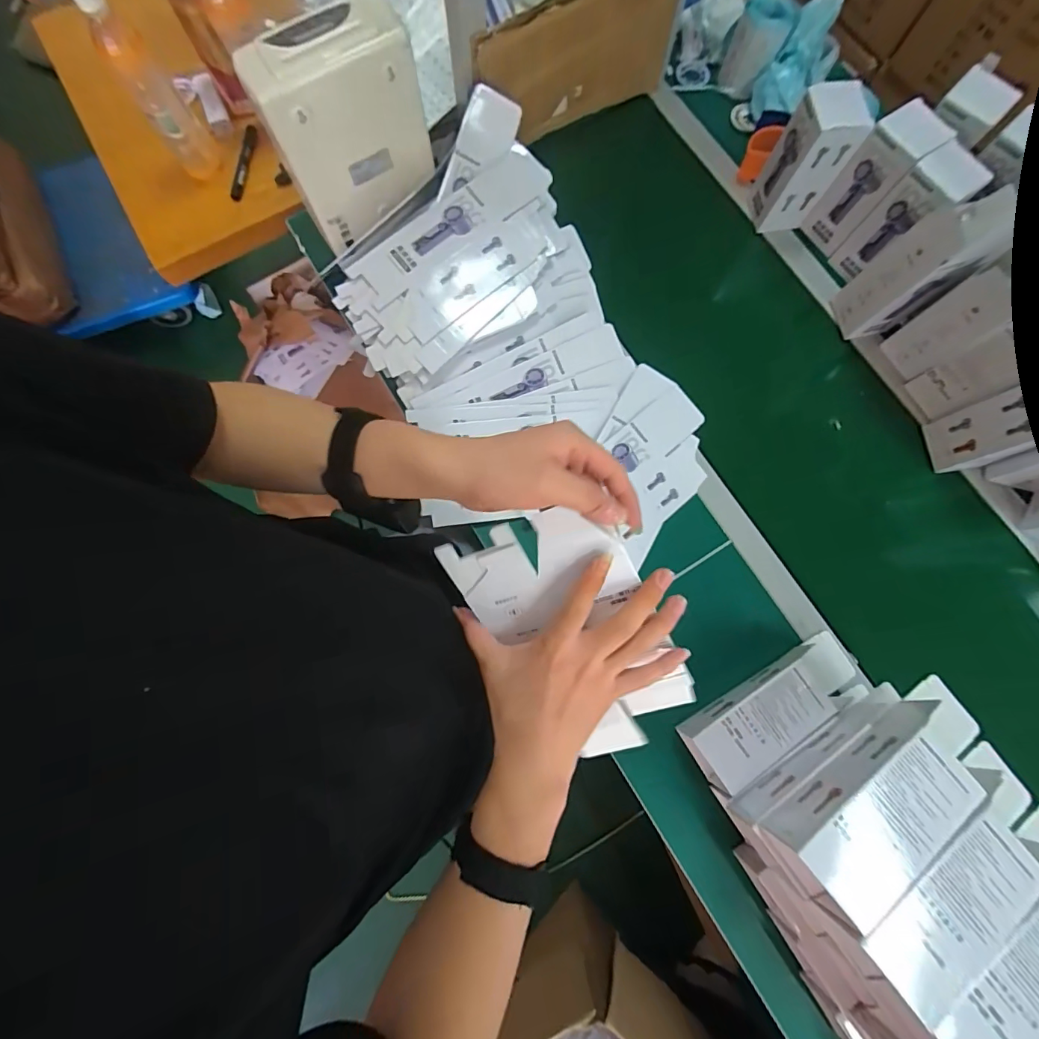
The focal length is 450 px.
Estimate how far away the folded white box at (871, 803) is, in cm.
41.3
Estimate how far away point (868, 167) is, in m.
0.61
